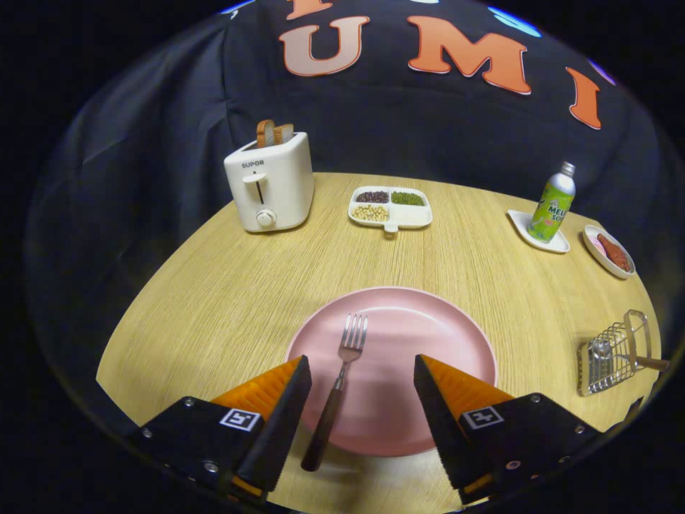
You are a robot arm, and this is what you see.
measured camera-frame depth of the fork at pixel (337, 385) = 0.169 m
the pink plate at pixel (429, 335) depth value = 0.221 m
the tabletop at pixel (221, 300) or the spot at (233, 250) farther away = the spot at (233, 250)
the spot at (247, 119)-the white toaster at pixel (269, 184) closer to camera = the white toaster at pixel (269, 184)
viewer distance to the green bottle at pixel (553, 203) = 0.287 m
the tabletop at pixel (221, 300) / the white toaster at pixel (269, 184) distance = 0.206 m
